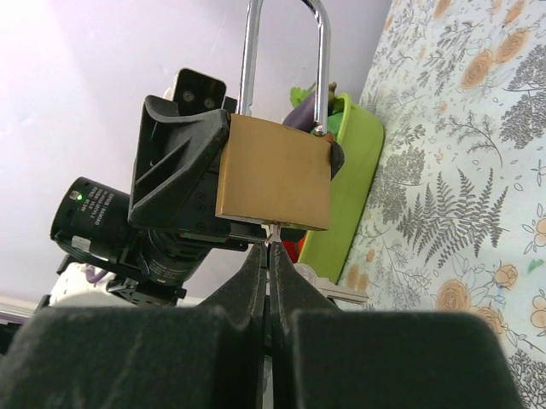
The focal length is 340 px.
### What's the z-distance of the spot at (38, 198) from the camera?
The depth is 72.8 cm.

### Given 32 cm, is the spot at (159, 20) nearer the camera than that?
No.

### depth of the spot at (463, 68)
Depth: 36.6 cm.

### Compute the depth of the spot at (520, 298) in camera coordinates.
It's about 22.5 cm away.

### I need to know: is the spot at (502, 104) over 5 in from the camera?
Yes.

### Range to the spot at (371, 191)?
Looks like 51.6 cm.

